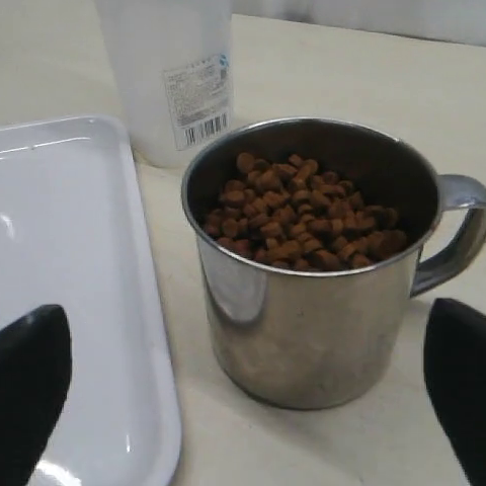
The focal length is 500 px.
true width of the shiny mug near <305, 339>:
90 millimetres
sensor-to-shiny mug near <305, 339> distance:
156 millimetres
